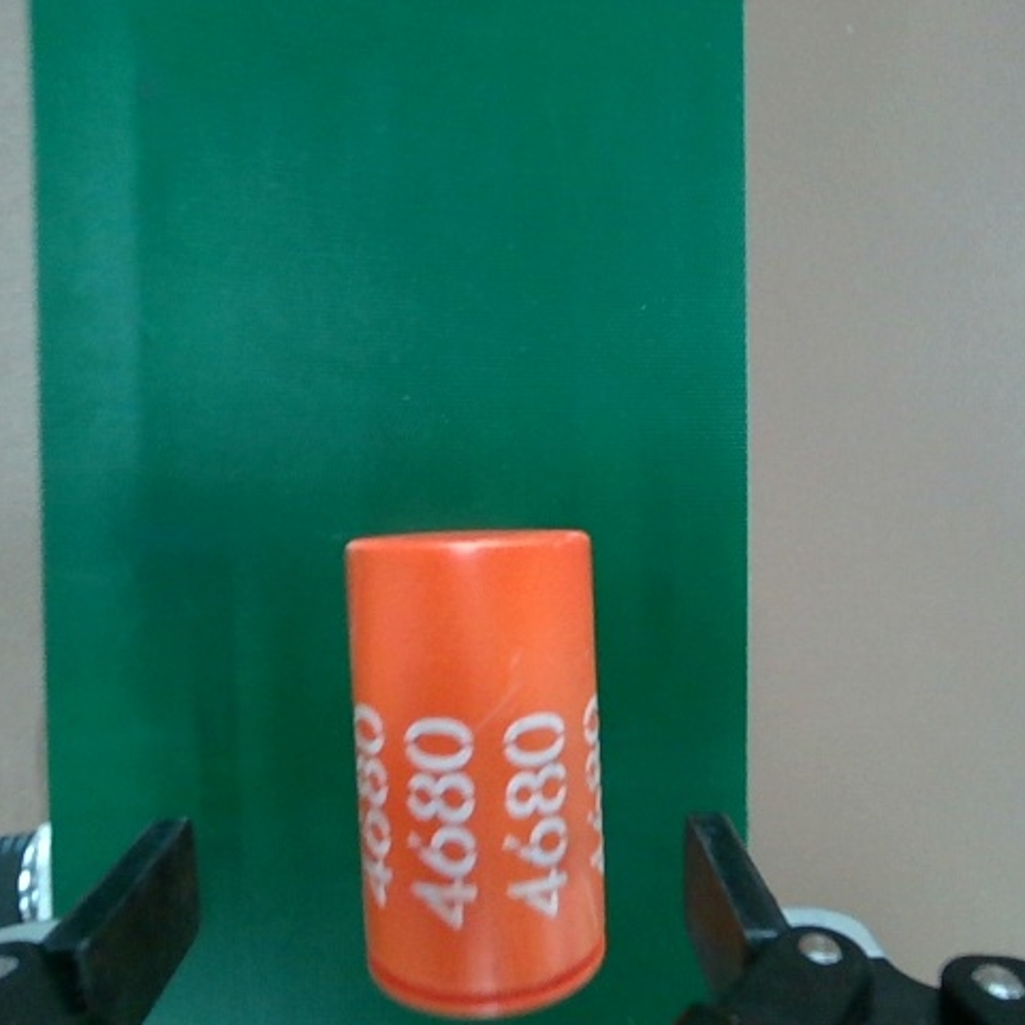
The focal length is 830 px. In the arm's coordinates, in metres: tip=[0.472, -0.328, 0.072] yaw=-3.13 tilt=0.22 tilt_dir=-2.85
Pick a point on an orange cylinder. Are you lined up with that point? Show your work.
Orange cylinder: at (475, 769)
Spot straight below the gripper: (445, 834)
Error right in the picture ≈ -0.002 m
Error up in the picture ≈ 0.028 m
Picture right, in the arm's axes = (cos(yaw), sin(yaw)) = (cos(-3.13), sin(-3.13)) = (-1.000, -0.012)
Picture up, in the arm's axes = (-sin(yaw), cos(yaw)) = (0.012, -1.000)
Move = error right · picture right + error up · picture up = -0.002 · (-1.000, -0.012) + 0.028 · (0.012, -1.000) = (0.002, -0.028) m
Goal = tip + move = (0.472, -0.328) + (0.002, -0.028) = (0.474, -0.356) m
Distance to move = √(0.002² + (-0.028)²) = 0.028 m
Lined up (within 0.02 m)? 0.028 ≥ 0.02, so no
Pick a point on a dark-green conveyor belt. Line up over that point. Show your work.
Dark-green conveyor belt: at (385, 321)
Spot straight below the gripper: (445, 834)
Error right in the picture ≈ -0.009 m
Error up in the picture ≈ 0.104 m
Picture right, in the arm's axes = (cos(yaw), sin(yaw)) = (cos(-3.13), sin(-3.13)) = (-1.000, -0.012)
Picture up, in the arm's axes = (-sin(yaw), cos(yaw)) = (0.012, -1.000)
Move = error right · picture right + error up · picture up = -0.009 · (-1.000, -0.012) + 0.104 · (0.012, -1.000) = (0.010, -0.104) m
Goal = tip + move = (0.472, -0.328) + (0.010, -0.104) = (0.482, -0.432) m
Distance to move = √(0.010² + (-0.104)²) = 0.104 m
Already lined up (within 0.02 m)? 0.104 ≥ 0.02, so no
